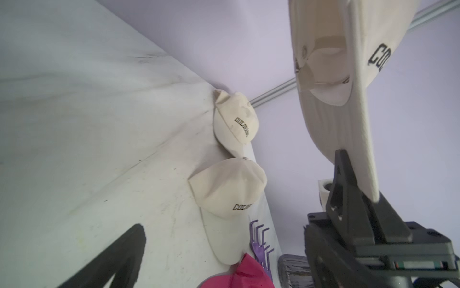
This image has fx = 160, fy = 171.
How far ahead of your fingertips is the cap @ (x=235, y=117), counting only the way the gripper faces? 41.4 cm
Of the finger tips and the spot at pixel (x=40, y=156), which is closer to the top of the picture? the spot at pixel (x=40, y=156)
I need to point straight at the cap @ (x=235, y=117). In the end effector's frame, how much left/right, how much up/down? 2.9 cm to the right, 7.4 cm down
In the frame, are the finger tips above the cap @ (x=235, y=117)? no
